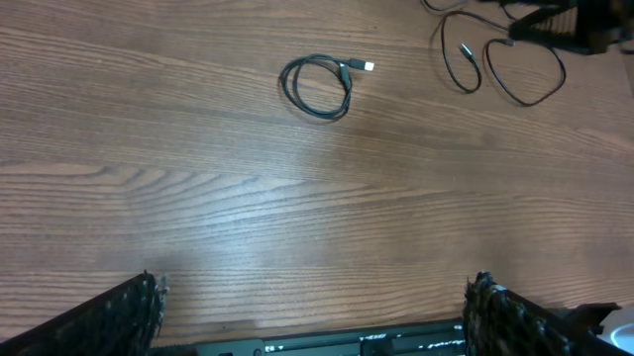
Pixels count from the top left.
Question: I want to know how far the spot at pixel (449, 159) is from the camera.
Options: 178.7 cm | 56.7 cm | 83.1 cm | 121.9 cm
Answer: 56.7 cm

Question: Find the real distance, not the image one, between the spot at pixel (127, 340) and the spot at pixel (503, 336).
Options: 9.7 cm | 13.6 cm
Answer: 9.7 cm

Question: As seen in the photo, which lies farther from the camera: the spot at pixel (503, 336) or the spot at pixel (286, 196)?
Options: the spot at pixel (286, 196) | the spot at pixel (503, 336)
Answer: the spot at pixel (286, 196)

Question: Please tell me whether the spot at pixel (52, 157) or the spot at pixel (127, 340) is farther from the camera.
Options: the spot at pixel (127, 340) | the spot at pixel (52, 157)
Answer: the spot at pixel (52, 157)

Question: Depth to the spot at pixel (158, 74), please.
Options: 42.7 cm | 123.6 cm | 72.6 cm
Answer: 42.7 cm

